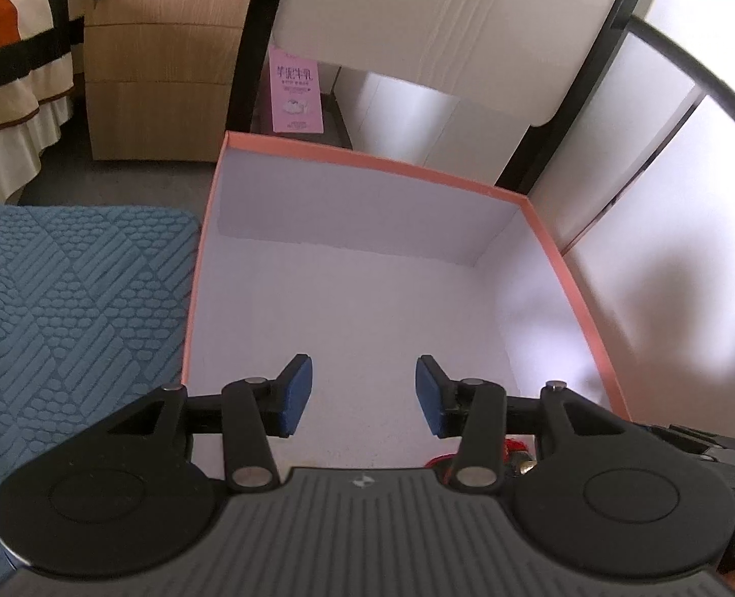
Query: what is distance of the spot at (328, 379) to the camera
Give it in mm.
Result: 310 mm
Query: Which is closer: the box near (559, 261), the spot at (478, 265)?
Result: The box near (559, 261)
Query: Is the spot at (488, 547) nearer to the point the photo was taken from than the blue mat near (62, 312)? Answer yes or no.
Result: Yes
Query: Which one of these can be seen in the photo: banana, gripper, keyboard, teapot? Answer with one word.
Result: Gripper
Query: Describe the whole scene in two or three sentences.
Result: A black gripper with two dark blue-tipped fingers reaches over a white, open-topped tray edged in pinkish orange, with something red and black partly hidden near the gripper. A blue quilted surface lies to the left, and white panels are on the right. Behind the tray are a brown box-like object, a pink package with Chinese writing, and a pale panel between dark bars.
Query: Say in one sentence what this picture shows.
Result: A black gripper is held over a mostly empty white tray with a pinkish-orange rim, next to a blue quilted cloth.
